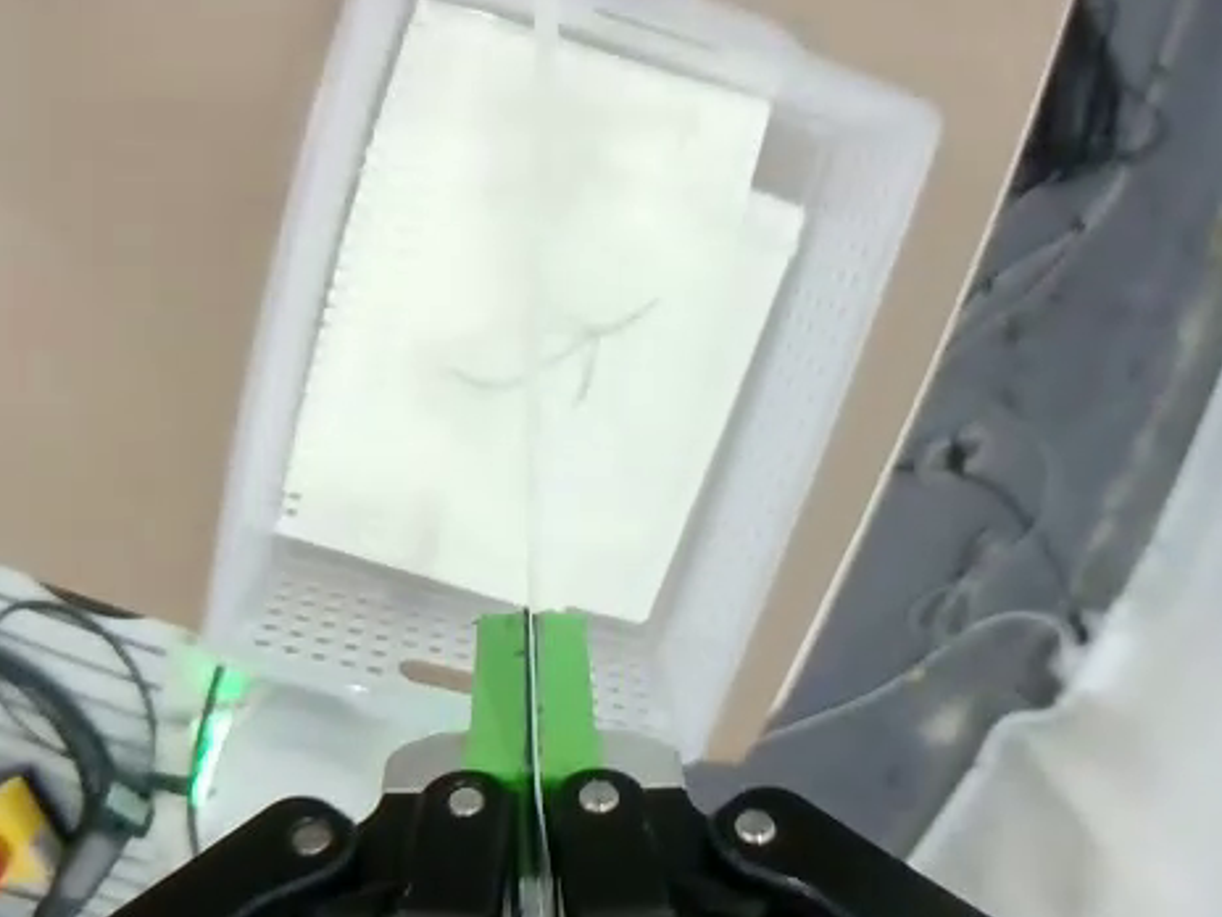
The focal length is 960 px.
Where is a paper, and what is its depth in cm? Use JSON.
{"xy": [662, 262], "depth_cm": 39.8}
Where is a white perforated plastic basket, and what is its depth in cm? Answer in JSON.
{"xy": [312, 617], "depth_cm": 39.2}
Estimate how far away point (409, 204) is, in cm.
37.6
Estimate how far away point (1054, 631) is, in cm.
150.1
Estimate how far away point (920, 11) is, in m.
0.378
